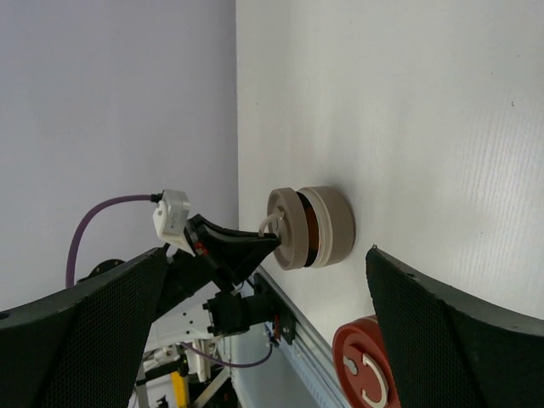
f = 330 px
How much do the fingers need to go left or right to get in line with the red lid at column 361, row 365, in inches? 4.0 in to the right
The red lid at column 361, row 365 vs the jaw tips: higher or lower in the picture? lower
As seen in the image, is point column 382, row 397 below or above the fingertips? below
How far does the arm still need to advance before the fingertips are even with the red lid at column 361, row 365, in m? 0.020 m
